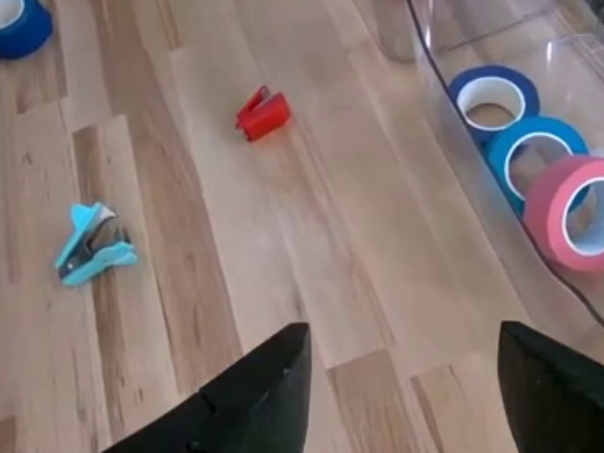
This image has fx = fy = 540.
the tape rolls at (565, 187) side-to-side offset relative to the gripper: 9.6 cm to the right.
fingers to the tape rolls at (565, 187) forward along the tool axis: 17.6 cm.
